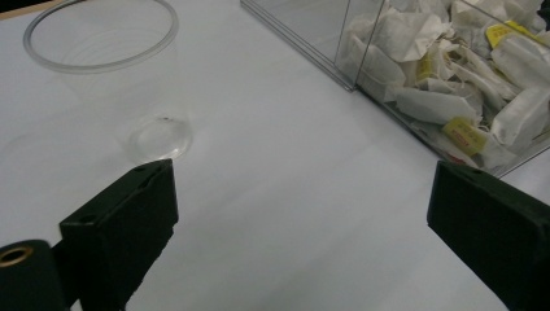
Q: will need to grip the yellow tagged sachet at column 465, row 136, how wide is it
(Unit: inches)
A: The yellow tagged sachet at column 465, row 136: about 0.7 inches.
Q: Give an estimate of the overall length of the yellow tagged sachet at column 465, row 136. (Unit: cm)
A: Around 2.8 centimeters, longest side.
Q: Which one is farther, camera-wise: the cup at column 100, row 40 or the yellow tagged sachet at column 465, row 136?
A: the yellow tagged sachet
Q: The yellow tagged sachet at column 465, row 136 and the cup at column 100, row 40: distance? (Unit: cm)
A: Estimated: 24.3 centimeters.
